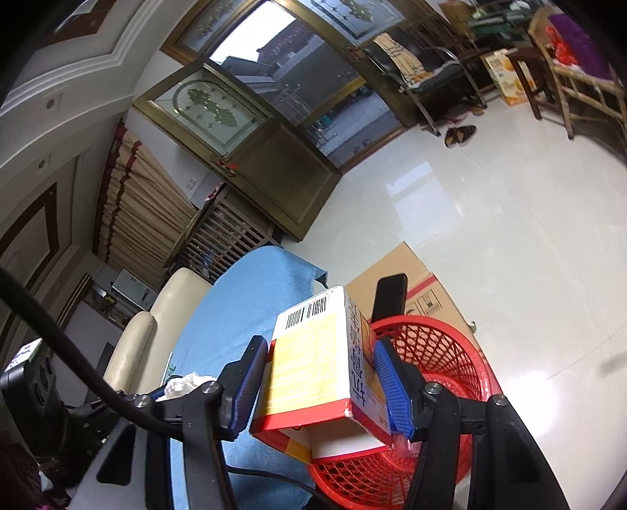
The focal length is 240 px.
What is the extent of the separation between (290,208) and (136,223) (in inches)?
103.45

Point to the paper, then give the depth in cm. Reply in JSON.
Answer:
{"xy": [184, 387], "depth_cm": 17.0}

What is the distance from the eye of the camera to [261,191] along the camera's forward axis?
1959 mm

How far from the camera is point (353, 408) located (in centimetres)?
7.3

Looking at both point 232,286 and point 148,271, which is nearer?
point 232,286

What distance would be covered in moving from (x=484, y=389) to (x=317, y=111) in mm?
2702

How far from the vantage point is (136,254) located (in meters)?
3.273

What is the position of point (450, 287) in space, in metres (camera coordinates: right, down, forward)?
(0.544, 0.048, 0.879)

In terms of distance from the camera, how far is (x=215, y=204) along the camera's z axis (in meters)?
2.075

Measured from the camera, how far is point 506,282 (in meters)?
0.686

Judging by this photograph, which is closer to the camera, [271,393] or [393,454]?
[271,393]

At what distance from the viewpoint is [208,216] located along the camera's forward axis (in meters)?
2.173

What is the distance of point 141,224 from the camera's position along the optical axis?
2897 mm

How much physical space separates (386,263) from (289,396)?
0.509m

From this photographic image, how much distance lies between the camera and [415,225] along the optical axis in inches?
48.57

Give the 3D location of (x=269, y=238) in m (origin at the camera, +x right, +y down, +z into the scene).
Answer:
(-0.477, -0.378, 2.376)

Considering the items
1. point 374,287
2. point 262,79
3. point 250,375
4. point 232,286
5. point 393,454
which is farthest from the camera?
point 262,79

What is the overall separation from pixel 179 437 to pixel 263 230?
7.853ft

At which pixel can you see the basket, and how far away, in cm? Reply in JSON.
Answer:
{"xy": [451, 341], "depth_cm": 23.5}
